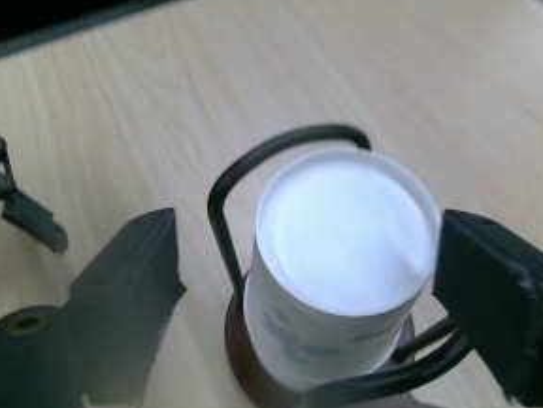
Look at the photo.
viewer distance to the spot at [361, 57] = 14 inches.
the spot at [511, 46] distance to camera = 14 inches.
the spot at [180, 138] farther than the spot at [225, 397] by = 4 inches.
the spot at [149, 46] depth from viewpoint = 14 inches.
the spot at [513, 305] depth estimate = 3 inches.
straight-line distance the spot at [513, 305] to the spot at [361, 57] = 12 inches.
